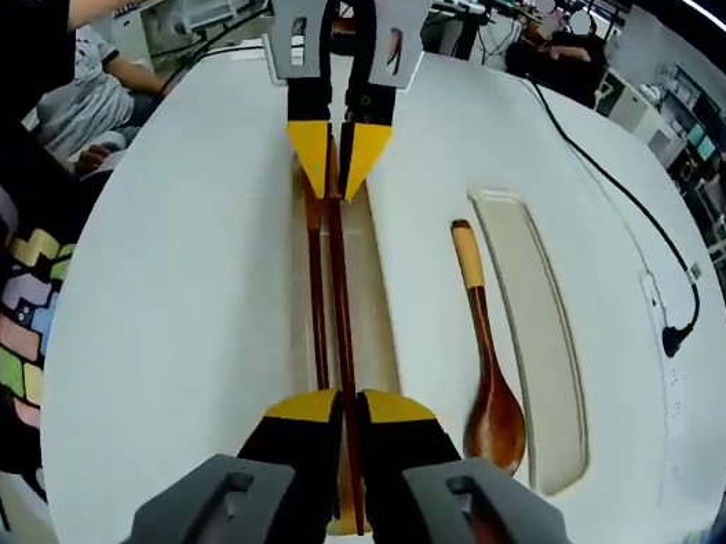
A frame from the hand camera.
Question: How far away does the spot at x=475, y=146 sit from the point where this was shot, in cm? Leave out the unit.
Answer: 26.2

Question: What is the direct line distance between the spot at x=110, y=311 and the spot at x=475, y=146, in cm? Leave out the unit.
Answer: 34.8

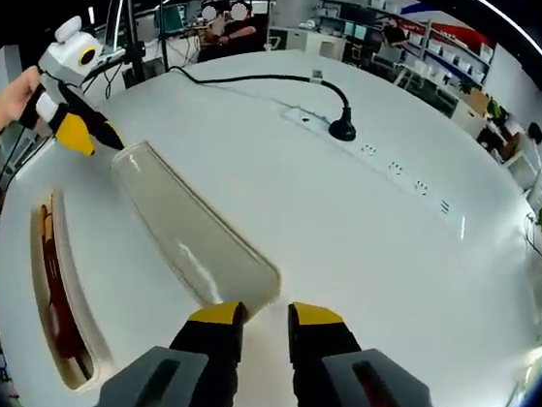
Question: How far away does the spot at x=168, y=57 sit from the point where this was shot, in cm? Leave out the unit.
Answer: 127.4

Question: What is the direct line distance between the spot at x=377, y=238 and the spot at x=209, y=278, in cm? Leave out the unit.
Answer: 13.9

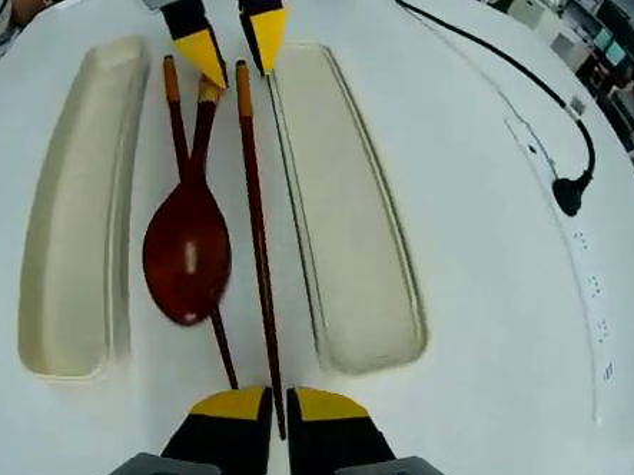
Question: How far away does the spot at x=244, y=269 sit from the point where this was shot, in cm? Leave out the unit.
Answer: 13.4

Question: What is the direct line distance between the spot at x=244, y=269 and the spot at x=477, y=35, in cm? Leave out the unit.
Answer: 47.4

